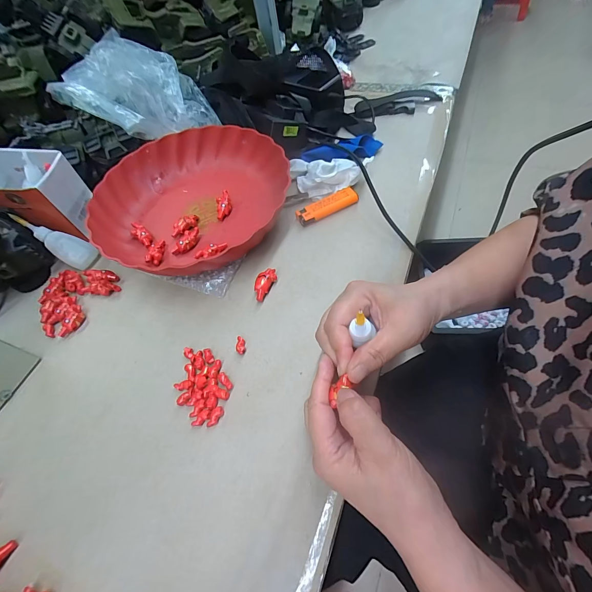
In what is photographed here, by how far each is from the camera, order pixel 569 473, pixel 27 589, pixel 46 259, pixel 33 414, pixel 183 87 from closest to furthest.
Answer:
pixel 569 473
pixel 27 589
pixel 33 414
pixel 46 259
pixel 183 87

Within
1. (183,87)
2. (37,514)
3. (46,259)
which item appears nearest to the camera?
(37,514)

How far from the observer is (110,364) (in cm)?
31.2

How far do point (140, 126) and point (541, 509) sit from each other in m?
0.569

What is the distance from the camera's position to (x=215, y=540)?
0.221 meters

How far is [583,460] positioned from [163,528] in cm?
27.9

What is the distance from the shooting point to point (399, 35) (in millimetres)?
698

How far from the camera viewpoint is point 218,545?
0.219 metres

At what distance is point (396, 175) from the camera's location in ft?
1.384

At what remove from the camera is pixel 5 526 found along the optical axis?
0.245m

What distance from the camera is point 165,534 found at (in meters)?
0.226

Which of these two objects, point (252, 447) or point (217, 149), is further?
point (217, 149)

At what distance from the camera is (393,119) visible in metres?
0.485

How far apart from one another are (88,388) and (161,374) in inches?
2.92

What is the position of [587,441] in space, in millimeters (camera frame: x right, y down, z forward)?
(162, 81, 168)

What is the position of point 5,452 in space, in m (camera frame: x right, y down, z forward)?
(-0.266, 0.143, 0.277)

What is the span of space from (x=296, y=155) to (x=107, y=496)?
1.477ft

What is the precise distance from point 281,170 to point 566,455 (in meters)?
0.386

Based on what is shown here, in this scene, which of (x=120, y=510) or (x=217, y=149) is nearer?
(x=120, y=510)

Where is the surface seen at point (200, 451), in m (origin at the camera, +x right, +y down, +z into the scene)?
(-0.080, 0.131, 0.254)

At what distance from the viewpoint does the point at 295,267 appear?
1.138 ft

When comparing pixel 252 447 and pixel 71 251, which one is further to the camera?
pixel 71 251

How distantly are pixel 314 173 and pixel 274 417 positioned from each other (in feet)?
0.974
